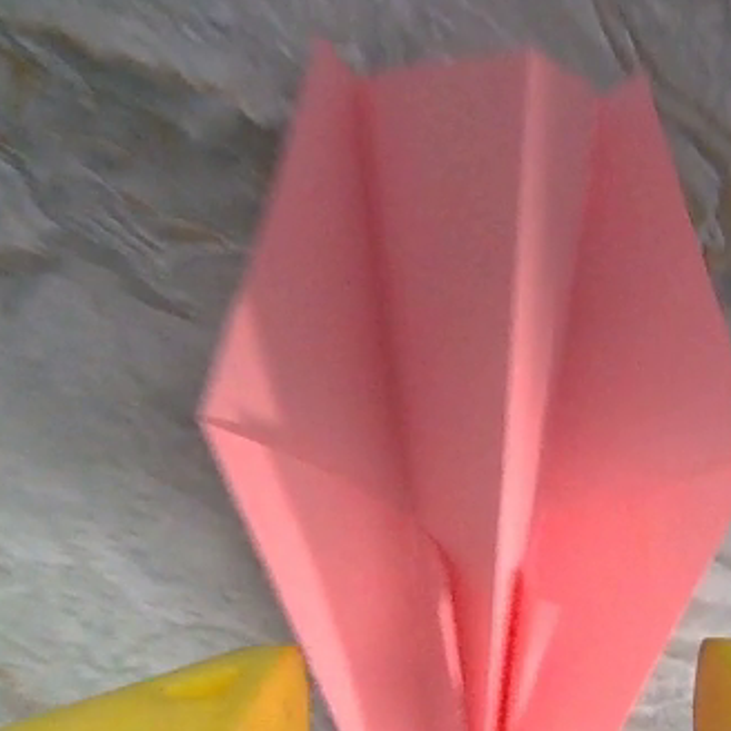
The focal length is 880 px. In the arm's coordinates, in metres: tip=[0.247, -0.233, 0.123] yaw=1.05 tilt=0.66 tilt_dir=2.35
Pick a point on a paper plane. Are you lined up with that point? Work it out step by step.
Paper plane: pixel (489, 475)
Going straight down, the gripper lands at: (408, 612)
Error right in the image ≈ 0.013 m
Error up in the image ≈ 0.027 m
Image right, in the arm's axes = (cos(yaw), sin(yaw)) = (cos(1.05), sin(1.05)) = (0.498, 0.867)
Image up, in the arm's axes = (-sin(yaw), cos(yaw)) = (-0.867, 0.498)
Move = error right × image right + error up × image up = 0.013 × (0.498, 0.867) + 0.027 × (-0.867, 0.498) = (-0.017, 0.025) m
Goal = tip + move = (0.247, -0.233) + (-0.017, 0.025) = (0.230, -0.208) m
Distance to move = √((-0.017)² + 0.025²) = 0.030 m
Lined up (within 0.02 m)? 0.030 ≥ 0.02, so no
